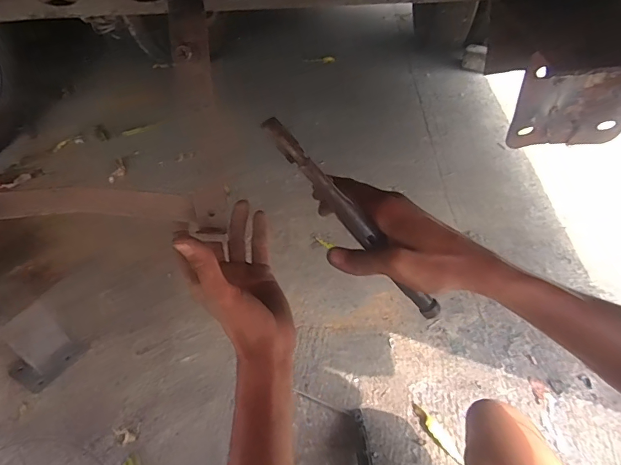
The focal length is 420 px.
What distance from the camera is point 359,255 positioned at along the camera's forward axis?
0.342 meters

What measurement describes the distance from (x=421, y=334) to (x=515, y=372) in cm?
22.2

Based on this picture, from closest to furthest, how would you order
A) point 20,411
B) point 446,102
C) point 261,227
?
point 261,227 → point 20,411 → point 446,102

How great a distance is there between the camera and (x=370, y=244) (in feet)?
1.120

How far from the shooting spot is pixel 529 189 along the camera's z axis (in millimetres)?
1455

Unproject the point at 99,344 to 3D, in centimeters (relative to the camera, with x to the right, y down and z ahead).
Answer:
(-57.5, 30.2, 113.7)

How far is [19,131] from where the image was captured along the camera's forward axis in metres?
2.211

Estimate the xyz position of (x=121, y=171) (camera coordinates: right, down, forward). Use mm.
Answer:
(-742, -241, 1620)

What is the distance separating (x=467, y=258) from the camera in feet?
1.083

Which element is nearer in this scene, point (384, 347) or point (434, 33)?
point (384, 347)

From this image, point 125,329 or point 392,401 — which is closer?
point 392,401

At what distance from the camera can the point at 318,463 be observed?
2.881ft

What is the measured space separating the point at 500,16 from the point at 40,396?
1233mm

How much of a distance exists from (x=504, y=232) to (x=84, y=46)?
2393 mm

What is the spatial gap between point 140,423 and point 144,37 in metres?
1.990

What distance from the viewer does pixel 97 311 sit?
1.202 metres

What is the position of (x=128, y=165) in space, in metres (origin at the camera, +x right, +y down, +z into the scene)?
(-0.732, -0.274, 1.662)

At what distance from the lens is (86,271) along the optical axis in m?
1.287

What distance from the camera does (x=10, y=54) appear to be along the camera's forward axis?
2.098m

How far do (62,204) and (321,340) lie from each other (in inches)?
32.34

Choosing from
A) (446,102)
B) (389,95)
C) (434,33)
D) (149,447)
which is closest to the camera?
(149,447)

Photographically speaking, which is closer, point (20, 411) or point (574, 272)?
point (20, 411)

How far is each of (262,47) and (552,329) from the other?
103.00 inches
